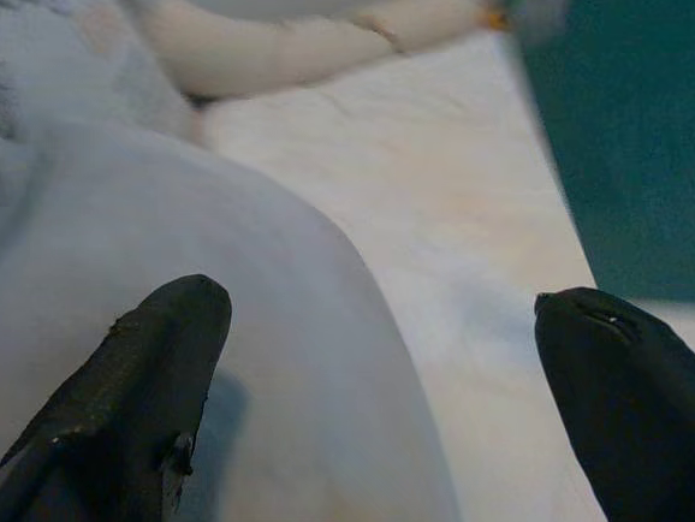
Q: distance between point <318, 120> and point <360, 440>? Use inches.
Somewhere around 29.3 inches.
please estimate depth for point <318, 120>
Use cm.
It's roughly 84.2 centimetres from the lens.
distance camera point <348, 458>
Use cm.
Estimated at 15.0 centimetres.
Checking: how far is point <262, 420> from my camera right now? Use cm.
Depth: 13.7 centimetres.
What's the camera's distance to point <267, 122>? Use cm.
About 86.6 centimetres.
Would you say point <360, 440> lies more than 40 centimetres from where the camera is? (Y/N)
N
